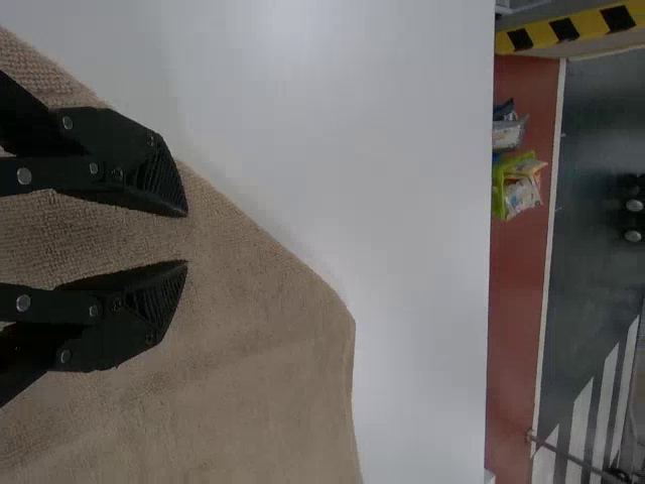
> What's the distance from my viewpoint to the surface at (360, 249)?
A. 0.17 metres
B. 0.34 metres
B. 0.34 metres
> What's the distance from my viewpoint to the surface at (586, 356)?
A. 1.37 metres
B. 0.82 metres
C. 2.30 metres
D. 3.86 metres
D. 3.86 metres
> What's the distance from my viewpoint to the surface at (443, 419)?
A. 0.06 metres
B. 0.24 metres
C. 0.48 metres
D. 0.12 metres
C. 0.48 metres
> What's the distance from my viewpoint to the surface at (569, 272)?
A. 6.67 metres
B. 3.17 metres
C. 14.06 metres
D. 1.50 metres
B. 3.17 metres
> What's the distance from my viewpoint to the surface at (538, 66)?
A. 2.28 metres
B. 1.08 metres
A. 2.28 metres
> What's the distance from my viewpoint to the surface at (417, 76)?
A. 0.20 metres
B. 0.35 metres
B. 0.35 metres
